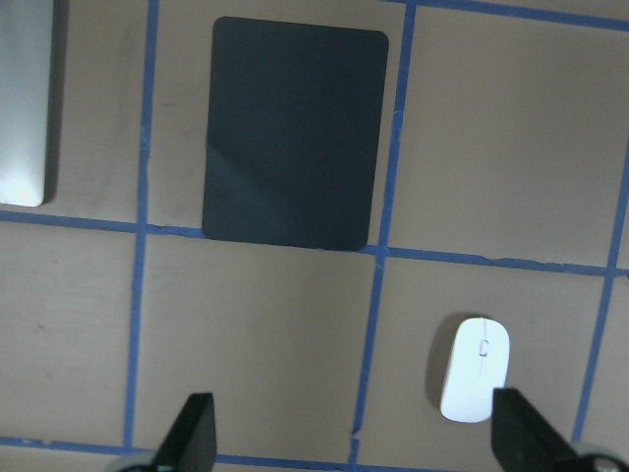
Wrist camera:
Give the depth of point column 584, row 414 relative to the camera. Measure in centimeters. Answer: 49.4
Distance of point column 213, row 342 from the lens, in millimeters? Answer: 467
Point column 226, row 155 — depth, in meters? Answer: 0.438
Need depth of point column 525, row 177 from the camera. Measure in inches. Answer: 17.8
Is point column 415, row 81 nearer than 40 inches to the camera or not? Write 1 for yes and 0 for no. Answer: 1
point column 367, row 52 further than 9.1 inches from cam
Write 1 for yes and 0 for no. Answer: 1
